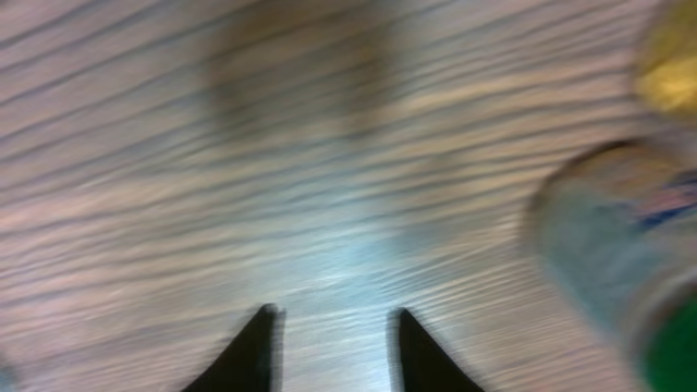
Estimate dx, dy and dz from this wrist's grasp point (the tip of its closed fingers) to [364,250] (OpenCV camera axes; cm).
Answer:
(0.8, -1.1, 5.4)

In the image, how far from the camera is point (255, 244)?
0.464 ft

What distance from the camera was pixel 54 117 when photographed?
0.11 m

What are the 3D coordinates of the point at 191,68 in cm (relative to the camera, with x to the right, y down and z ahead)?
(-4.7, -3.9, 10.8)

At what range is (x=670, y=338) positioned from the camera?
0.10 m

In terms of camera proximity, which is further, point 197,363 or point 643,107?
point 197,363

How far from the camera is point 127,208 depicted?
5.04 inches

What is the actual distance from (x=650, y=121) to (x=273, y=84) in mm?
140

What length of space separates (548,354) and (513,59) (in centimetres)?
16.9

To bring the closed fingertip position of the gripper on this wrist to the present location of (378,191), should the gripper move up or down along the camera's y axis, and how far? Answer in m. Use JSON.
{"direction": "up", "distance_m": 0.036}

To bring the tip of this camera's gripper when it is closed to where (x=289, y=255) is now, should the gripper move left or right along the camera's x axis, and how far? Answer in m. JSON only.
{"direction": "left", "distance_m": 0.023}

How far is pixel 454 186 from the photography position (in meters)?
0.14

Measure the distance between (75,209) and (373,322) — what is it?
0.13m

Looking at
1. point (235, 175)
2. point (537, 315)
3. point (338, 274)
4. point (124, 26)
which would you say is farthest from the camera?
point (537, 315)

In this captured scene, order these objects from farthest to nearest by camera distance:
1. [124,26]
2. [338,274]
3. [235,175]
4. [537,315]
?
[537,315], [338,274], [235,175], [124,26]

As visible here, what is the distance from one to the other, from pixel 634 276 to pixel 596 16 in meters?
0.08

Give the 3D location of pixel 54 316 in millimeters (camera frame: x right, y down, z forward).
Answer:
(-124, 52, 149)

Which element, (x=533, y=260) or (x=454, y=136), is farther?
(x=533, y=260)

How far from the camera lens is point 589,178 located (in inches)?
5.30

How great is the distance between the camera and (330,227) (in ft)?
0.46

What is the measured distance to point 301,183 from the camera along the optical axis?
130 mm

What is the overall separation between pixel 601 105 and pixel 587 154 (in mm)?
19

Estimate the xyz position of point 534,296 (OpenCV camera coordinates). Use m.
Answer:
(0.093, 0.051, 0.173)

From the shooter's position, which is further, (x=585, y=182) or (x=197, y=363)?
(x=197, y=363)

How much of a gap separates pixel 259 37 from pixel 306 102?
2.4cm

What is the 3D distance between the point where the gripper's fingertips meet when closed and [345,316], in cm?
7.5

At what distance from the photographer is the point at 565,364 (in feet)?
0.67
